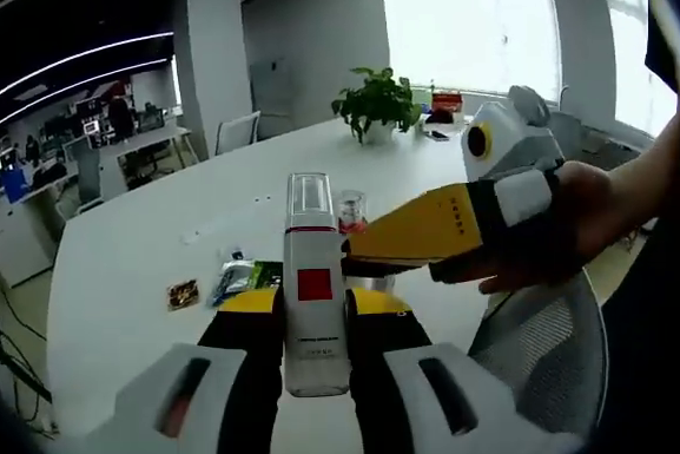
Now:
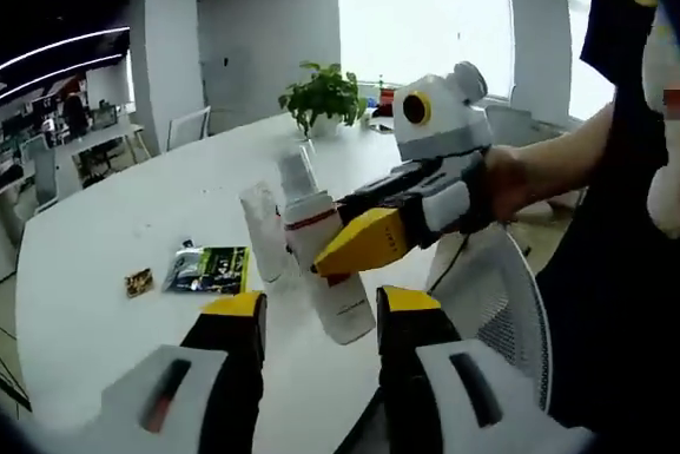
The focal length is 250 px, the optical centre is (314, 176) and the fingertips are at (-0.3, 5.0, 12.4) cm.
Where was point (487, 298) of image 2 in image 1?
[547, 329]
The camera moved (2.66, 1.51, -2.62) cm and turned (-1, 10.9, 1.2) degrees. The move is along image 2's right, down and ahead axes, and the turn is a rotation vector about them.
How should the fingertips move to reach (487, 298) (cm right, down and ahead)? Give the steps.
Match in image 1: (547, 329)
Lens distortion: too large to triangulate
Estimated depth ≈ 20.8 cm
Right of the camera ≈ 19.6 cm
Down from the camera ≈ 13.9 cm
Offset = (right, down, depth) - fingertips = (19.6, 13.9, 20.8) - (-0.3, 5.0, 12.4) = (19.9, 8.9, 8.4) cm
If I closed now, would that point be between the fingertips? no
